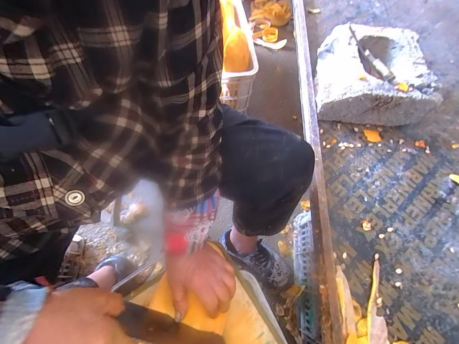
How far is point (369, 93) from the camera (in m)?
0.50
